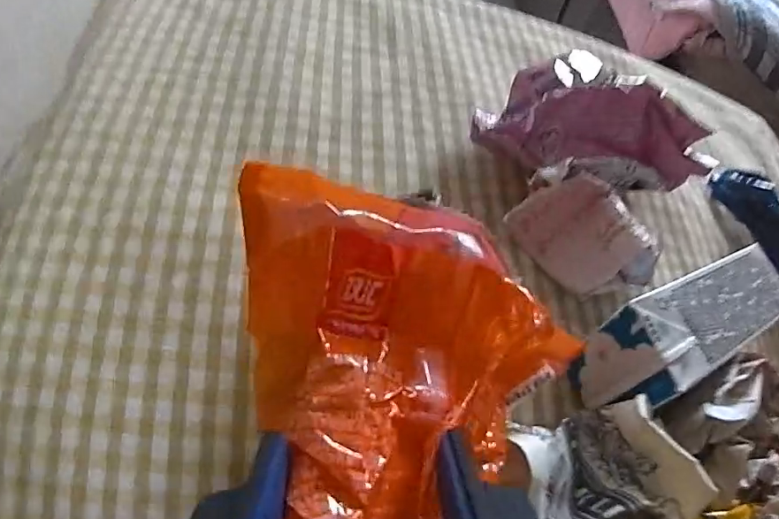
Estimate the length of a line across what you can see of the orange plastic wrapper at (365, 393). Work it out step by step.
Actual span: about 8.2 cm
Endpoints: (255, 405), (561, 373)
Span in pixels = sqrt((561 - 255)^2 + (405 - 373)^2) = 308 px
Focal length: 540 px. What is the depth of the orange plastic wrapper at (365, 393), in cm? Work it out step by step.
Distance = focal length * actual span / span in pixels = 540 * 8.2 / 308 = 14.4 cm
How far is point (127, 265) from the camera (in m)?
0.189
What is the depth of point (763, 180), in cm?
30.4
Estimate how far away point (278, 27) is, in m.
0.267
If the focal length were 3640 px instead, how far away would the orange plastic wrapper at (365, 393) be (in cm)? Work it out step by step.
Distance = focal length * actual span / span in pixels = 3640 * 8.2 / 308 = 96.9 cm
